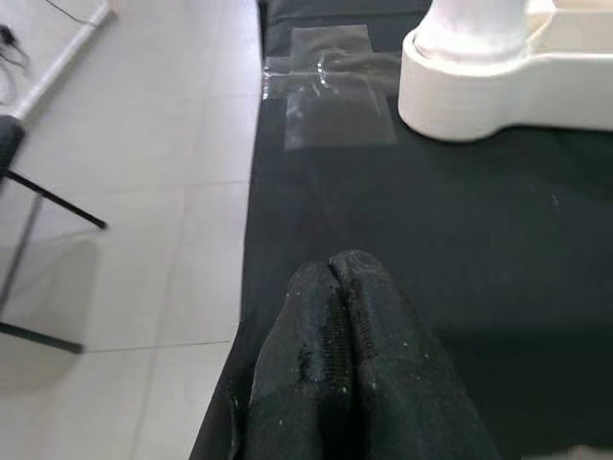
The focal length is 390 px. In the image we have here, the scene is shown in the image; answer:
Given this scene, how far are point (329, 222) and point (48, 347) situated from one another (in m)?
0.95

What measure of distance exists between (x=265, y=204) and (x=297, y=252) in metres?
0.06

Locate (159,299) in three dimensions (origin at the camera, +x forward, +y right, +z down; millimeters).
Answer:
(991, -382, 177)

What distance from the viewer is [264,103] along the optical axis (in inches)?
16.27

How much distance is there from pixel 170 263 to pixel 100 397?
353 millimetres

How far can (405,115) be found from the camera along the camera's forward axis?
36.3 cm

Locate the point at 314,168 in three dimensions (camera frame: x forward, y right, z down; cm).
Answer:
(33.9, 0.5, -5.3)

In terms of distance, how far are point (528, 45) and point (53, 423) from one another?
1068 mm

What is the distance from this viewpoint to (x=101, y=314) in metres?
0.97

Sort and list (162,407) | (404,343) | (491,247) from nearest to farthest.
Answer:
1. (404,343)
2. (491,247)
3. (162,407)

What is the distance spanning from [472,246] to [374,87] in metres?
0.21

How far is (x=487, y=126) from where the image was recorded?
33.5 cm

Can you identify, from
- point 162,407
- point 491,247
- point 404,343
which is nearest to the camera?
point 404,343

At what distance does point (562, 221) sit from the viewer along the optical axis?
292mm

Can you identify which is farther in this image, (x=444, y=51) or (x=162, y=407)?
(x=162, y=407)

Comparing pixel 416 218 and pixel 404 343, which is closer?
pixel 404 343

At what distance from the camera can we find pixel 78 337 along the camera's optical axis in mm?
943

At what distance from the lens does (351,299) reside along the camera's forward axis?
0.243 ft

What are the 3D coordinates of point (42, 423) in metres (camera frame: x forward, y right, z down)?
(0.845, -0.580, 0.420)

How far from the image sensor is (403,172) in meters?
0.33

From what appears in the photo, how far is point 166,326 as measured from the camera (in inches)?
37.29

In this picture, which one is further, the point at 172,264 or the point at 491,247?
the point at 172,264
